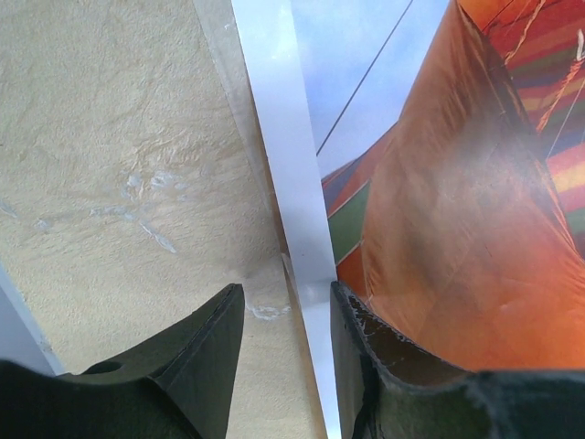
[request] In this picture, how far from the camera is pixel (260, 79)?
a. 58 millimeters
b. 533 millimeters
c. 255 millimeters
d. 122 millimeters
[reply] d. 122 millimeters
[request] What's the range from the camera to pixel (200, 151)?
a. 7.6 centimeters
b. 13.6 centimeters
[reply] b. 13.6 centimeters
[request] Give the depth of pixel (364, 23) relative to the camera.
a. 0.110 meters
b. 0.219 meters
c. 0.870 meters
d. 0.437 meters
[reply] a. 0.110 meters
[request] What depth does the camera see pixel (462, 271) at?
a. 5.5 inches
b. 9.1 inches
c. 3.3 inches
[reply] a. 5.5 inches
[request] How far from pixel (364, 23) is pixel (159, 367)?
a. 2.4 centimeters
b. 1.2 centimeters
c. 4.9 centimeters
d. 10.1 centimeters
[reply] d. 10.1 centimeters
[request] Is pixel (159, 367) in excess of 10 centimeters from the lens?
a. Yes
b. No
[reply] b. No
